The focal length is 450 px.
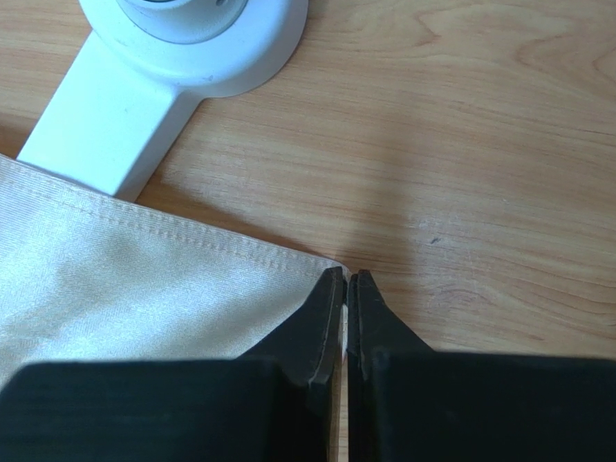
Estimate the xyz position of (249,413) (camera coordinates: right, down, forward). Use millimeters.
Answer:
(-4, 14, 34)

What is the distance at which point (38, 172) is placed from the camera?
0.446 ft

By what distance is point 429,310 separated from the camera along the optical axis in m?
0.154

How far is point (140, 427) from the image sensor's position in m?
0.032

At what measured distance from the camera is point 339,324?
3.87 inches

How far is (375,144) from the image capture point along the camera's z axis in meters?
0.144

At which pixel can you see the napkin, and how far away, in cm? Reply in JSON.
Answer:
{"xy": [63, 292], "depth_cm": 15.0}

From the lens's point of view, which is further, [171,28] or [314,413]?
[171,28]

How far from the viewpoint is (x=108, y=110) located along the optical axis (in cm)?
13.0

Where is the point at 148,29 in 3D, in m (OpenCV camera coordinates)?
(-0.041, -0.052, 0.117)

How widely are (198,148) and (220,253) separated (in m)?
0.036

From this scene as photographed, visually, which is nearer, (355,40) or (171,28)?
(171,28)

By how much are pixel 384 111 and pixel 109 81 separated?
8.1cm

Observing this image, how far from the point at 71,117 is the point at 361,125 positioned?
0.085m

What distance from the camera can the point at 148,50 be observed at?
119 millimetres

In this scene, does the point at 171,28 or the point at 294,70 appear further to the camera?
the point at 294,70

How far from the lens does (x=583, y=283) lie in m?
0.146

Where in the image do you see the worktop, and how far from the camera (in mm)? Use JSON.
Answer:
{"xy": [551, 167], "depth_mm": 139}

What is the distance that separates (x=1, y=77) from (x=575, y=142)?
188 millimetres
